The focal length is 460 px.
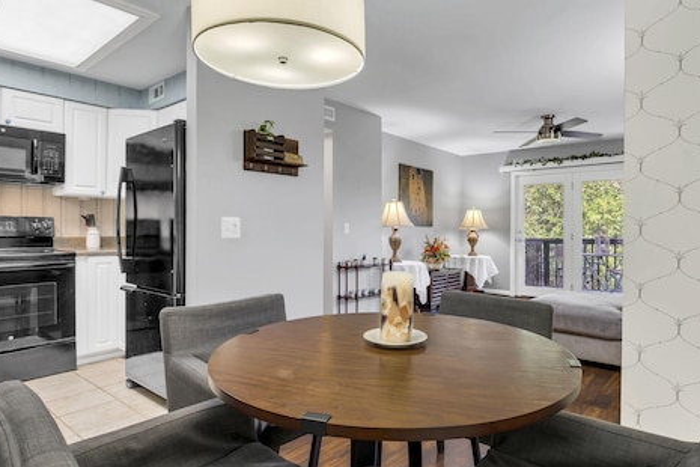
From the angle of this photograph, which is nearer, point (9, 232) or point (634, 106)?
point (634, 106)

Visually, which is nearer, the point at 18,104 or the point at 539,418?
the point at 539,418

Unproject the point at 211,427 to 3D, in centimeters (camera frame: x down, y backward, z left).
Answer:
(50, -123, 35)

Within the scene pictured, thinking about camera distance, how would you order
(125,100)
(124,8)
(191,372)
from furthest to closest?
(125,100) > (124,8) > (191,372)

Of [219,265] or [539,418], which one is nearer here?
[539,418]

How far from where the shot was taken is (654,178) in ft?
5.32

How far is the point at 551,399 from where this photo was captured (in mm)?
919

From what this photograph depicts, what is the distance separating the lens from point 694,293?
155 cm

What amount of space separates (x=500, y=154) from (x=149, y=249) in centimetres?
563

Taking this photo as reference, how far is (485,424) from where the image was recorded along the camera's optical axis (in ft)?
2.70

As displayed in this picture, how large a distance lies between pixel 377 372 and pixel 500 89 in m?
3.58

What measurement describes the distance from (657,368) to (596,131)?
482cm

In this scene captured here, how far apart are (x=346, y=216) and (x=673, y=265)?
11.6ft

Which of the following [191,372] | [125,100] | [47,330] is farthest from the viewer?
[125,100]

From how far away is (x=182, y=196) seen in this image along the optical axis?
2641 mm

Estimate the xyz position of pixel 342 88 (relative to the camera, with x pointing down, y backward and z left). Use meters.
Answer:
(-1.32, -4.14, 0.05)

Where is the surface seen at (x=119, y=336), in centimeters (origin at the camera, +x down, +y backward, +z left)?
(81, -382, 180)

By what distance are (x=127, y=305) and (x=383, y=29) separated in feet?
8.33

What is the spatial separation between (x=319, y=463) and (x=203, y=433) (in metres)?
1.07

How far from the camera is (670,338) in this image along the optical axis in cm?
161

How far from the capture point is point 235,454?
127 centimetres

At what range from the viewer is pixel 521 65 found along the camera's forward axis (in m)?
3.43

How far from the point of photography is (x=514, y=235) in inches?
270
